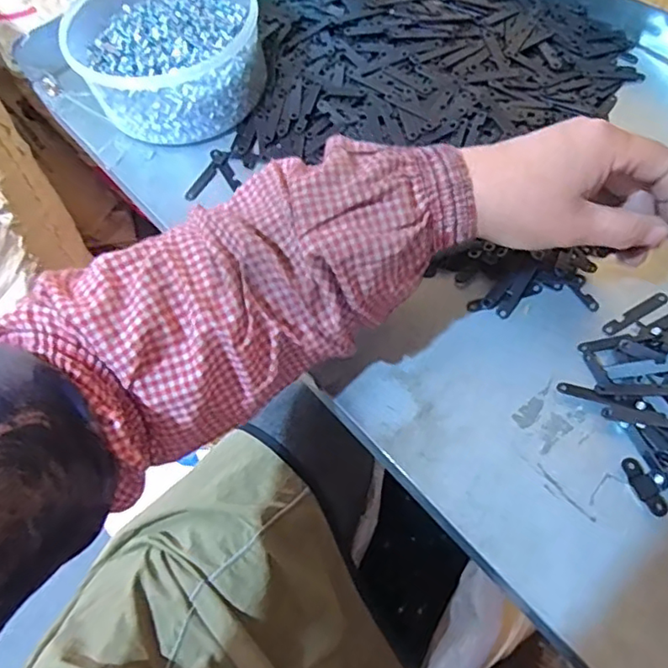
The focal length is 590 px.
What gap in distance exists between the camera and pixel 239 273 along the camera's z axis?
29.5 centimetres

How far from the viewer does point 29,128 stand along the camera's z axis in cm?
136.3

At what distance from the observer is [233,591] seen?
0.483 m

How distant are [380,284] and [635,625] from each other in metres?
0.223

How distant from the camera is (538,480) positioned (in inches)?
13.12

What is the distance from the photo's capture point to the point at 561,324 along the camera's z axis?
0.377m

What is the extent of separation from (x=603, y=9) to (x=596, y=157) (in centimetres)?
30.5

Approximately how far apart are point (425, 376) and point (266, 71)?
0.315m

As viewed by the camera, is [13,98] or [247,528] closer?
[247,528]

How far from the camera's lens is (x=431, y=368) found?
376 mm

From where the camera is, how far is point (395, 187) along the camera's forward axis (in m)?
0.290

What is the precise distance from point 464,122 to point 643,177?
171 millimetres

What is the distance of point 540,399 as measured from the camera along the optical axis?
1.166ft

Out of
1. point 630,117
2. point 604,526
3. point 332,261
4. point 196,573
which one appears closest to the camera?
point 332,261

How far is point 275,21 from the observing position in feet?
1.808

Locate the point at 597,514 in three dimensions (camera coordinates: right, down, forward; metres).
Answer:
(0.148, 0.101, 0.320)

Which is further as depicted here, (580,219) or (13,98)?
(13,98)

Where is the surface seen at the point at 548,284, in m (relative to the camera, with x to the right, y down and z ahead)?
(0.147, -0.034, 0.392)

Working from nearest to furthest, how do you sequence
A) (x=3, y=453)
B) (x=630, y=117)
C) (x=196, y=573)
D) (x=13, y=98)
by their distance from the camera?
(x=3, y=453) → (x=630, y=117) → (x=196, y=573) → (x=13, y=98)

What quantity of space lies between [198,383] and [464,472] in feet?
0.528

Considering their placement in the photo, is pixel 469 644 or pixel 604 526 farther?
pixel 469 644

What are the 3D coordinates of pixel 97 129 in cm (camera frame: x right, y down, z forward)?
(-20.0, -17.5, 52.2)

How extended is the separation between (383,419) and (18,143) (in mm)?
1090
